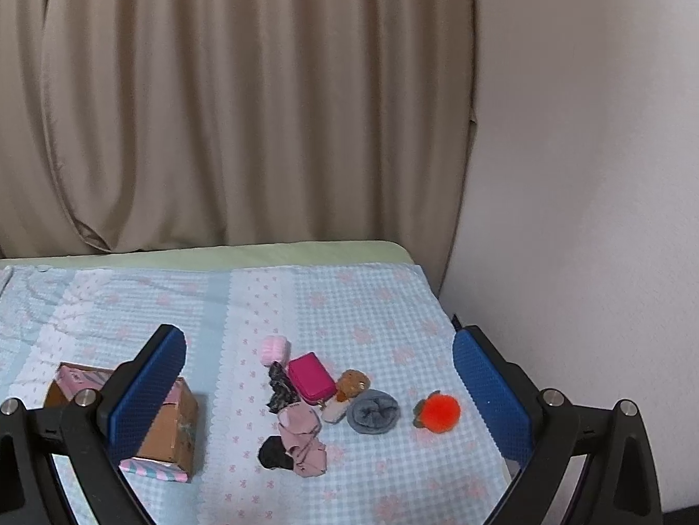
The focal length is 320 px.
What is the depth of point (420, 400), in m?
0.511
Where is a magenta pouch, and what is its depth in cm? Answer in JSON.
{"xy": [311, 380], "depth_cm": 56.9}
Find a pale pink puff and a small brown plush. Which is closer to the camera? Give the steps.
Pale pink puff: at (275, 348), depth ≈ 63.2 cm
Small brown plush: at (352, 384), depth ≈ 54.9 cm
Compare the depths: 54.9 < 63.2
Closer to the camera: small brown plush
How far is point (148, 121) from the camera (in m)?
0.804
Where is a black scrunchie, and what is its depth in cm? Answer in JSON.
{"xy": [273, 451], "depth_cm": 46.0}
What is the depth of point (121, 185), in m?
0.874
